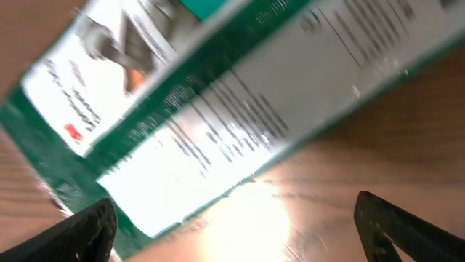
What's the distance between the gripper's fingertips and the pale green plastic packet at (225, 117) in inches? 1.9 in.
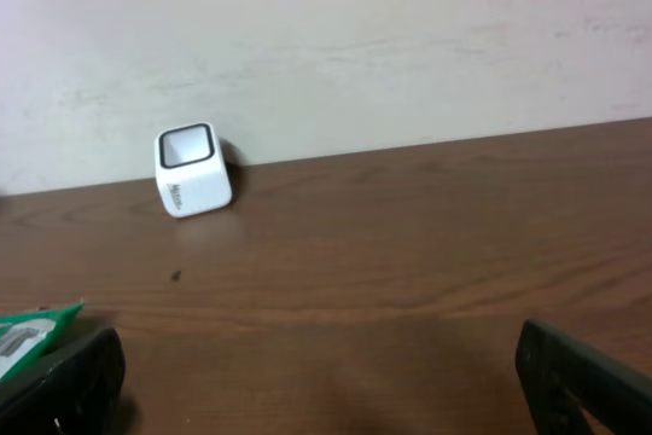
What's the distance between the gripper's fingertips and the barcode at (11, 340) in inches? 12.7 in.
